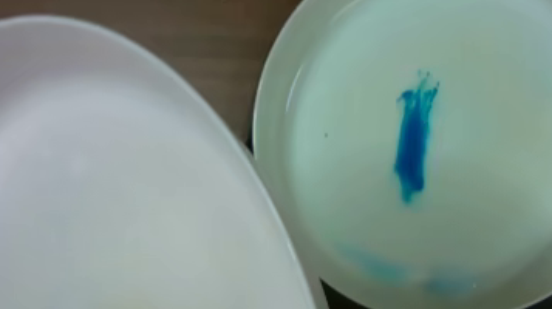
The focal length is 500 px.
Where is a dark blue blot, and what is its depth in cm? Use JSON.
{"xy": [416, 98], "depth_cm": 26.5}
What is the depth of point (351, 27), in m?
0.264
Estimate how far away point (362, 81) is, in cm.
26.5
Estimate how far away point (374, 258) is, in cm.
26.1
